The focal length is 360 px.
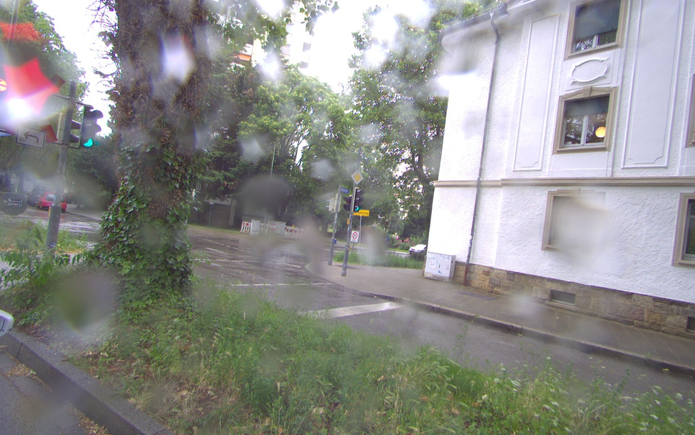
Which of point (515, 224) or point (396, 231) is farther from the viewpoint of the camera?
point (396, 231)

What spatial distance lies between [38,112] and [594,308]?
13.8 m

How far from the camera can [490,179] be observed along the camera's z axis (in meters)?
13.3

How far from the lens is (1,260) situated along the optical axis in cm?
658

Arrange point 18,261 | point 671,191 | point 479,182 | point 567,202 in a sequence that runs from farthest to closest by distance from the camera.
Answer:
point 479,182, point 567,202, point 671,191, point 18,261

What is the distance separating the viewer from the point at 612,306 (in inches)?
391

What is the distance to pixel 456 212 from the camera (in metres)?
14.2

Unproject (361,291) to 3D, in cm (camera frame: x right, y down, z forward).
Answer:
(36, 184, 1062)

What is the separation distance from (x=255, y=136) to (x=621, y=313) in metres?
29.3

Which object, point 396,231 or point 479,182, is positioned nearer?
point 479,182

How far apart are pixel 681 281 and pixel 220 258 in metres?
13.6

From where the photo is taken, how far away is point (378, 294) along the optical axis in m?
10.1

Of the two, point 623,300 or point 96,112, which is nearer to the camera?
point 96,112

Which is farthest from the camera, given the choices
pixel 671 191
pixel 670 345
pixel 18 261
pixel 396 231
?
pixel 396 231

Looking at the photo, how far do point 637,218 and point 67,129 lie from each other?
45.1 feet

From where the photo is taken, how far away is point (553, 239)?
1147 cm

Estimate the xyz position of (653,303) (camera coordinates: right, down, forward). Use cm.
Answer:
(793, 191, 932)

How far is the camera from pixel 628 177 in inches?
395

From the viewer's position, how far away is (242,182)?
3269 cm

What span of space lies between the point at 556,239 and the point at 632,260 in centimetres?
219

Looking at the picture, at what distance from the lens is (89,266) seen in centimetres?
759

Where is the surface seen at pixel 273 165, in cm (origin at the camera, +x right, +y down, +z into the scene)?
(-697, -543, 3275)

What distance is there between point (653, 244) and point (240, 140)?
101 feet
